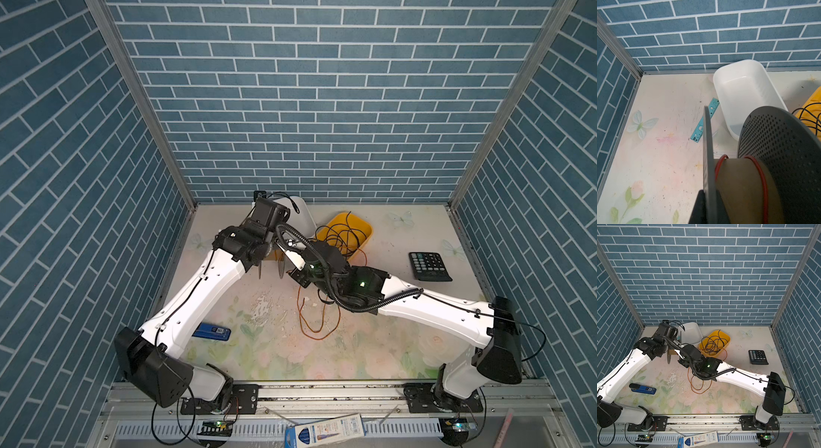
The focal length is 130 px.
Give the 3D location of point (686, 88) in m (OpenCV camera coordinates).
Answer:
(-0.089, -0.080, 0.493)

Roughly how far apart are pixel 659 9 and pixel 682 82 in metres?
0.21

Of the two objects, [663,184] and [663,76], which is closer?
[663,184]

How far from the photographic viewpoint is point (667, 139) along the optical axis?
0.41 m

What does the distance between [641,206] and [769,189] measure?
380 millimetres

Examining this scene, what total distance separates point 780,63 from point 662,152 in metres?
0.52

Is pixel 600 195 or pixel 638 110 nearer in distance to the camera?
pixel 600 195

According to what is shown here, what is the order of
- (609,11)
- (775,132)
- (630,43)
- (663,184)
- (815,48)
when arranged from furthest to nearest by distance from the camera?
(630,43)
(815,48)
(609,11)
(663,184)
(775,132)

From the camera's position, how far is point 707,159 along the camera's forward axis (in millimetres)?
69

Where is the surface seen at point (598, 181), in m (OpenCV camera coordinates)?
(-0.380, 0.222, 0.409)

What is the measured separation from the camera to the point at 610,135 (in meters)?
0.46

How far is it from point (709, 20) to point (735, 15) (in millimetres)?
76

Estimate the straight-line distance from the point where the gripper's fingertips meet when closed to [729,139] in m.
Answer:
0.30

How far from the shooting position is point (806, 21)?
14.72 inches

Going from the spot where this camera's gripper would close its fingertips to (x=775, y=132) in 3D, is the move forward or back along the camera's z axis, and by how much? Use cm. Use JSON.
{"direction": "forward", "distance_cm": 2.0}

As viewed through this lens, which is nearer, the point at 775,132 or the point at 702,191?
the point at 702,191

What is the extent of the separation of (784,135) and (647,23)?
1.626ft

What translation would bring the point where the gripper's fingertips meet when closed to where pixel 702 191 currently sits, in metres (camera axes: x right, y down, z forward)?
(-0.002, -0.008, -0.008)

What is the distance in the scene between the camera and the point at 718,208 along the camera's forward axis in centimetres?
5.8

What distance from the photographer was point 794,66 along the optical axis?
48.9 centimetres

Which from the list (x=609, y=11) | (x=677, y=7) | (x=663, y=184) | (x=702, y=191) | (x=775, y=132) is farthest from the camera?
(x=609, y=11)

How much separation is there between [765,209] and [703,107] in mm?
371

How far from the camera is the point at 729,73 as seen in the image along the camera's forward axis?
1.481ft

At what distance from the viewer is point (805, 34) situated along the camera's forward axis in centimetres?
39.9

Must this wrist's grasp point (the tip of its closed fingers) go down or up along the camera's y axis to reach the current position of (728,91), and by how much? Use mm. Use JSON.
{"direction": "up", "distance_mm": 122}

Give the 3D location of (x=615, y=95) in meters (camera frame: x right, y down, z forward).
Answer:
(-0.362, -0.057, 0.491)

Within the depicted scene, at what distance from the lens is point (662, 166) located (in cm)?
37.3
